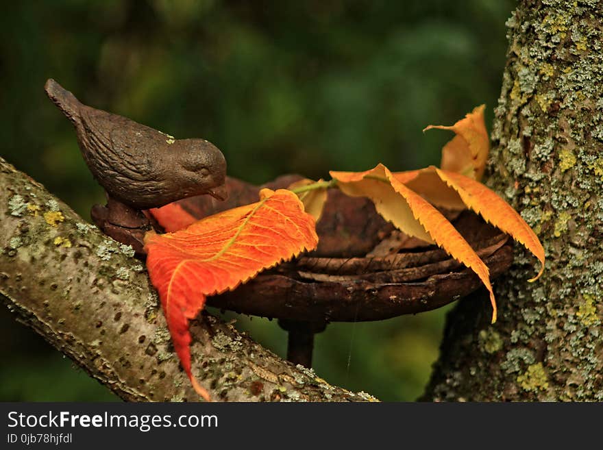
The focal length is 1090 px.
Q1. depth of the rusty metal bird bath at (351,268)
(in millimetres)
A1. approximately 472 millimetres

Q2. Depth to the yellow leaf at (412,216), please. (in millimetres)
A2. approximately 494 millimetres

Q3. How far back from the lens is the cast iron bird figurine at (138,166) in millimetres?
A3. approximately 451 millimetres

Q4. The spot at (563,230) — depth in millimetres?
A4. approximately 499 millimetres

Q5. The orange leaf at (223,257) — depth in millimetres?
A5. approximately 431 millimetres

